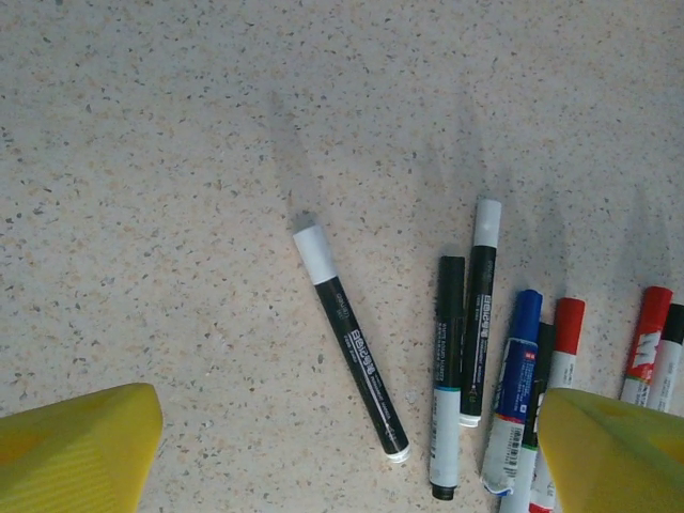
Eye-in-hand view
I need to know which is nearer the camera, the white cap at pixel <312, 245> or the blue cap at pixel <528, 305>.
The white cap
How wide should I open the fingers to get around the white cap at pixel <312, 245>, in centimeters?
Roughly 1.6 centimeters
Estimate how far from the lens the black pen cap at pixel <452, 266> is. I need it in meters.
Roughly 0.259 meters
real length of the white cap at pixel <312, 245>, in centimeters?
Roughly 3.1 centimeters
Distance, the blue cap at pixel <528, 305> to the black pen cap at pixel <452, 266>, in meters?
Roughly 0.062 meters
